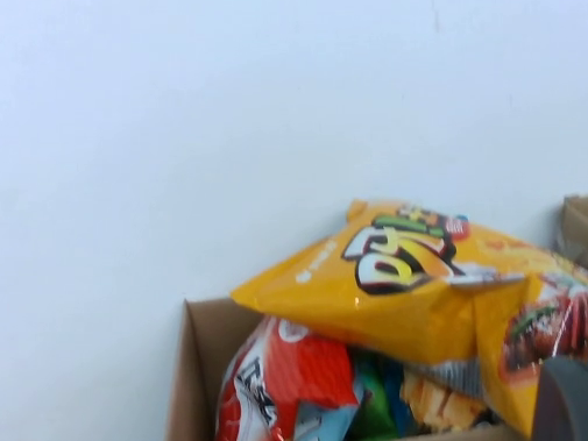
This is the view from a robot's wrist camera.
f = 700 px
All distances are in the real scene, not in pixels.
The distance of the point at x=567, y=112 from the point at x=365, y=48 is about 7.4 in.
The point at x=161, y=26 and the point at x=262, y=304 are 8.5 in apart.
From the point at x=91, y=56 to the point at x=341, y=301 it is 10.0 in.
